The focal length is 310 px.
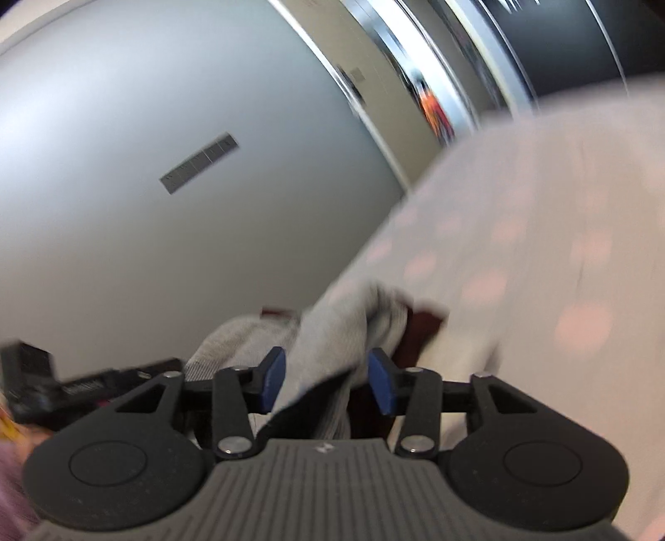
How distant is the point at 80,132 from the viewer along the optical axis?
95.6 centimetres

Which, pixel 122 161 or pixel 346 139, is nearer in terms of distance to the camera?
pixel 122 161

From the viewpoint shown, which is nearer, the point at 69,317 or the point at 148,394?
the point at 148,394

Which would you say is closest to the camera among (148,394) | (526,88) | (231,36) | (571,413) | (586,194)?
(148,394)

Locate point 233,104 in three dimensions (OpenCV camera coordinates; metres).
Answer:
(-0.469, -0.883, 1.335)

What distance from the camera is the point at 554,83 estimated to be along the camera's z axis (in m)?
1.318

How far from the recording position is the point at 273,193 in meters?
1.463

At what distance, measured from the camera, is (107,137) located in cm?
103.5

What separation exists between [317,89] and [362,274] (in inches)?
53.84

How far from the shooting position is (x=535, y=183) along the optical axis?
22.01 inches

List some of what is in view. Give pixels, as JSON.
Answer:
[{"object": "pale cloth", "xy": [461, 354]}, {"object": "grey ribbed garment", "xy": [345, 333]}, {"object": "maroon garment", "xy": [419, 329]}]

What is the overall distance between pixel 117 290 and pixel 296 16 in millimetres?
1809

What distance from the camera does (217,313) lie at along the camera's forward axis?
1329 mm

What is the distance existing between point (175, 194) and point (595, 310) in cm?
144.2

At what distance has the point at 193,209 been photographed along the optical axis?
4.177ft

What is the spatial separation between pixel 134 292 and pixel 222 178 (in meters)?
0.648

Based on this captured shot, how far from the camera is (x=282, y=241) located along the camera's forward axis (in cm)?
149.5

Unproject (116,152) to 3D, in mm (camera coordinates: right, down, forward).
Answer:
(-938, -571, 1065)
